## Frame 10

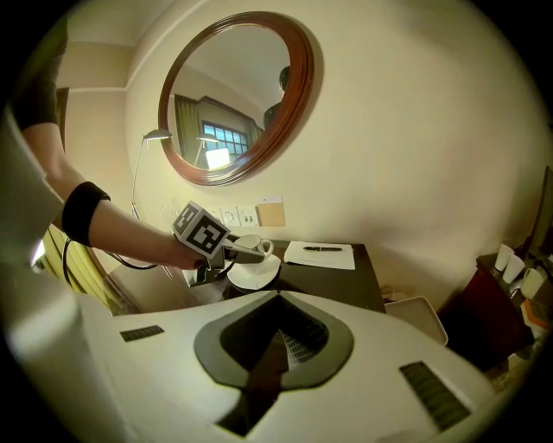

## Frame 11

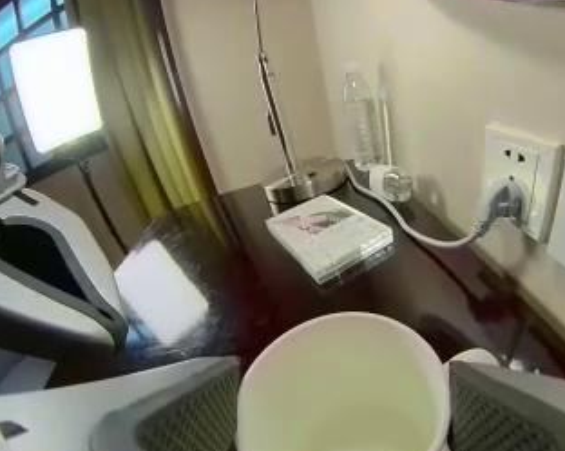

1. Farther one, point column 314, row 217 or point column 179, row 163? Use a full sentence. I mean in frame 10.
Looking at point column 314, row 217 and point column 179, row 163, the one further back is point column 179, row 163.
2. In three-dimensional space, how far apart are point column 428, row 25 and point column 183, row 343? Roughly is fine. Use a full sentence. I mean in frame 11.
Between point column 428, row 25 and point column 183, row 343, the distance is 0.47 m.
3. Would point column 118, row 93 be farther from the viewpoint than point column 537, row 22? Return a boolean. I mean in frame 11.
true
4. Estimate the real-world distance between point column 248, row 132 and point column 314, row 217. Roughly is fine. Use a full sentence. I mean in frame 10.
The actual distance between point column 248, row 132 and point column 314, row 217 is close to 0.36 m.
